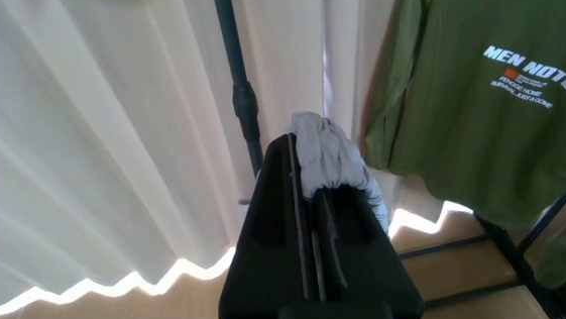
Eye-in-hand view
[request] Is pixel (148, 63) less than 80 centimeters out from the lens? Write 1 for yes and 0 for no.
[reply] 1
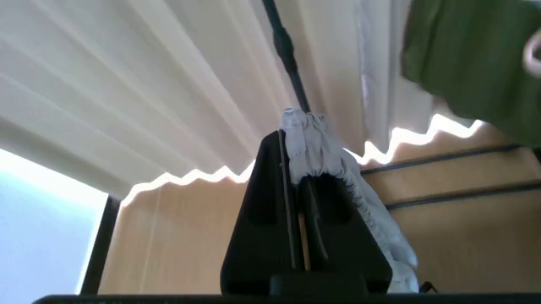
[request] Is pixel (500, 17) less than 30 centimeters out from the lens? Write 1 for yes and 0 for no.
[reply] 0
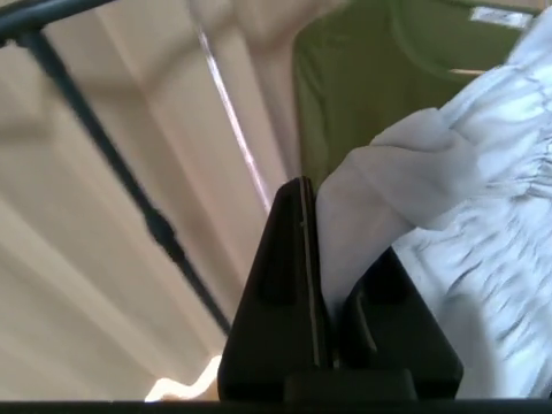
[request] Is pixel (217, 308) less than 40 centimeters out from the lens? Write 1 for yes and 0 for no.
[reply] 0
